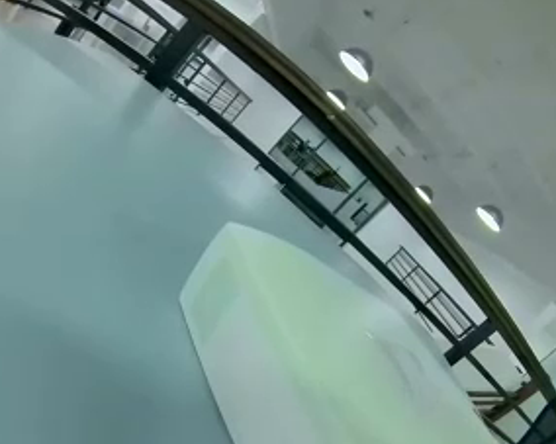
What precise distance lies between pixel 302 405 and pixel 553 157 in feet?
16.780

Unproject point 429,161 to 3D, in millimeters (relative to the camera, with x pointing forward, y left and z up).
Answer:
(6271, -3270, 1522)

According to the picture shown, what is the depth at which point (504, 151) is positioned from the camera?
4.142 meters

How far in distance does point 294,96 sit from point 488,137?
16.109 feet

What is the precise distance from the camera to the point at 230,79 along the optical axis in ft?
19.876

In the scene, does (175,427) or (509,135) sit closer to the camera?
(175,427)

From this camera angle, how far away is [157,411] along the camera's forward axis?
105mm

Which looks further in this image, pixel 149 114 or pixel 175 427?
pixel 149 114

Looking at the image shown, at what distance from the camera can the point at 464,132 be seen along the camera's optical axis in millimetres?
4708

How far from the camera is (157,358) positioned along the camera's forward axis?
0.130 m

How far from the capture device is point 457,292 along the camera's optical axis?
208.69 inches

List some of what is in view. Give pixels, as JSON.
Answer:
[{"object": "folder", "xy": [324, 392]}]

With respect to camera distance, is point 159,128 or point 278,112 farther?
point 278,112

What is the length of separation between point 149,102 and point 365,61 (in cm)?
422.7

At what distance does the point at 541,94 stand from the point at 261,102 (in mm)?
5747

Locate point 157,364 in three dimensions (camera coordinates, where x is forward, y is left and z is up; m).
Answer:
(0.127, 0.060, -0.063)

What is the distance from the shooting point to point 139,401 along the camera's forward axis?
0.104m

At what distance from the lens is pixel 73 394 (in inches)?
3.51
